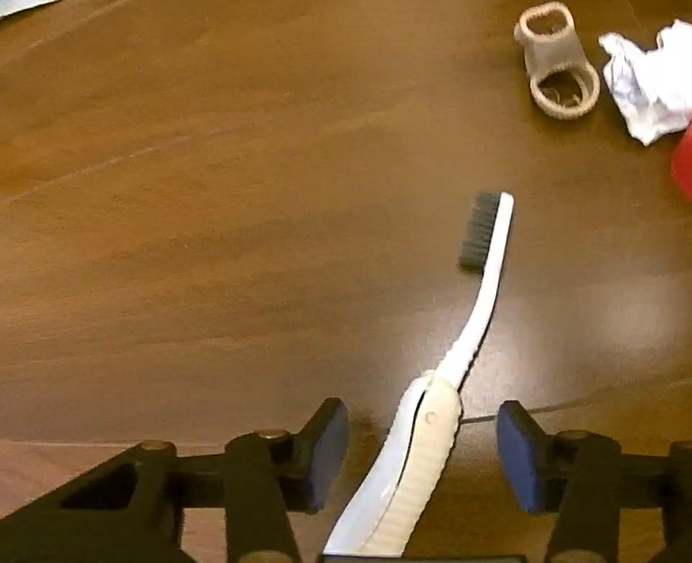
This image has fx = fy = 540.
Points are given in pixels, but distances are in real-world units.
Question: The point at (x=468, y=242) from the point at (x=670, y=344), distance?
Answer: Approximately 8.1 cm.

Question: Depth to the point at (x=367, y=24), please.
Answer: Approximately 24.1 cm.

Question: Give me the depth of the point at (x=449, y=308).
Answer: Approximately 18.5 cm.

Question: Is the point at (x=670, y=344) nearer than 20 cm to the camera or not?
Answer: Yes.

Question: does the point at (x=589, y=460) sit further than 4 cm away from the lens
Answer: Yes.

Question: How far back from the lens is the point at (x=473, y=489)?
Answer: Approximately 16.6 cm.

